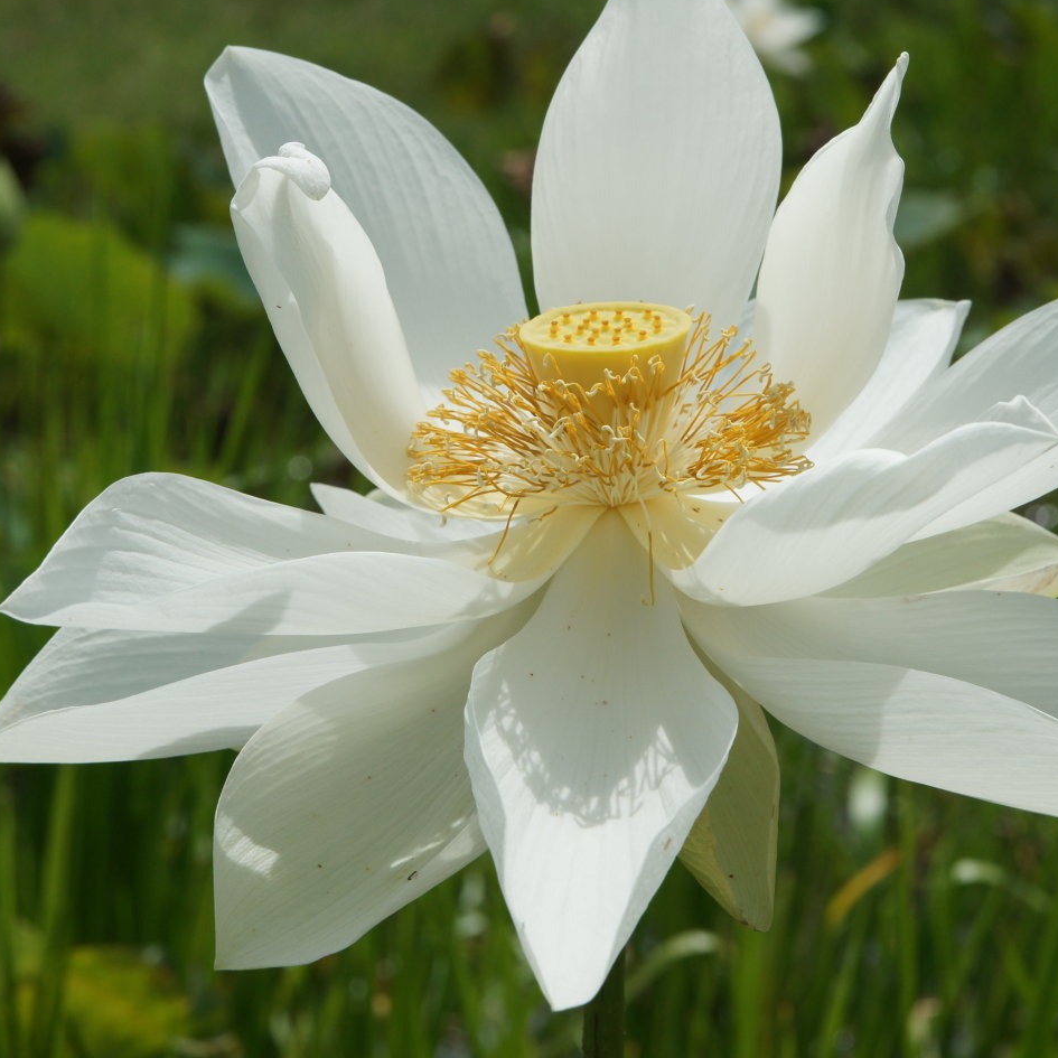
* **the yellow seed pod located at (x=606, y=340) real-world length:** 30 millimetres
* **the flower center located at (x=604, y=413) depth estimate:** 467 millimetres
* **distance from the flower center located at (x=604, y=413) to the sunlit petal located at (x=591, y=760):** 75 millimetres
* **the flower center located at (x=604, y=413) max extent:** 69 millimetres
